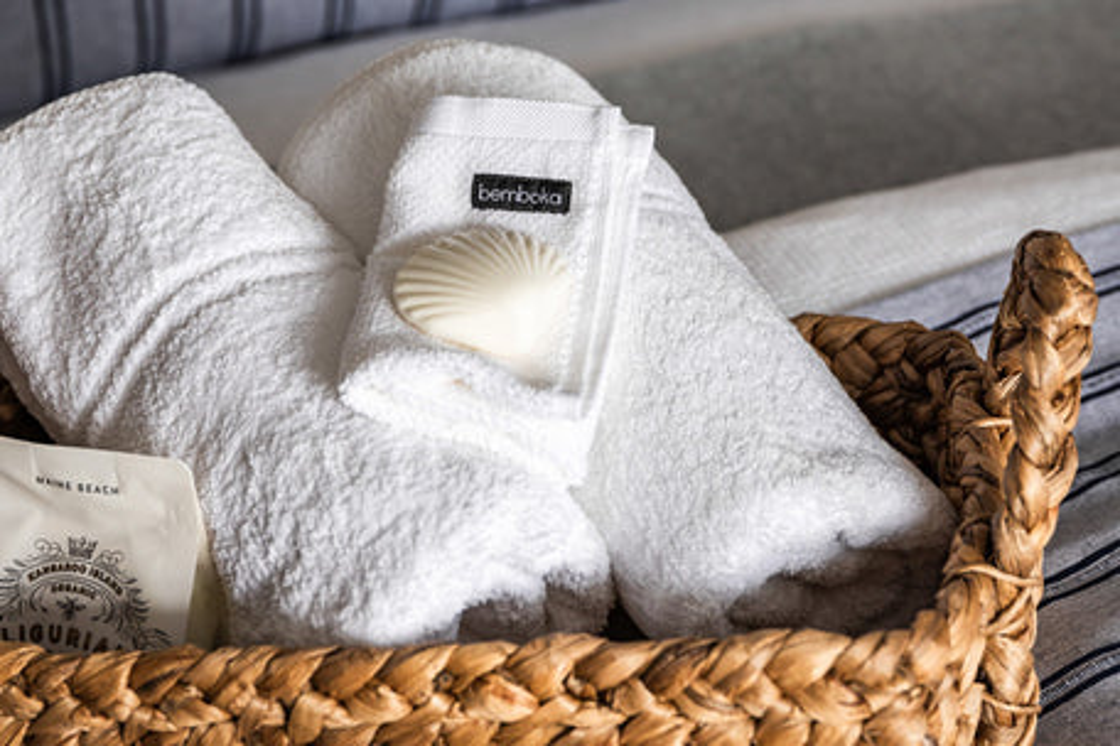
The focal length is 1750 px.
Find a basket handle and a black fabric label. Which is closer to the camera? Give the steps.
Basket handle: pixel (1040, 391), depth ~ 65.3 cm
Black fabric label: pixel (521, 195), depth ~ 72.7 cm
Comparison: 65.3 < 72.7
Closer to the camera: basket handle
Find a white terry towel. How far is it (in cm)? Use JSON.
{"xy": [684, 396], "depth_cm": 70.0}
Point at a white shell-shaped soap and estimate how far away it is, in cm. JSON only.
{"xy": [490, 298], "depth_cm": 67.4}
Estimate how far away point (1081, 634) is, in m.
0.773
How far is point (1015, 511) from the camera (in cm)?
64.9
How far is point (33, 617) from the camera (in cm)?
71.9
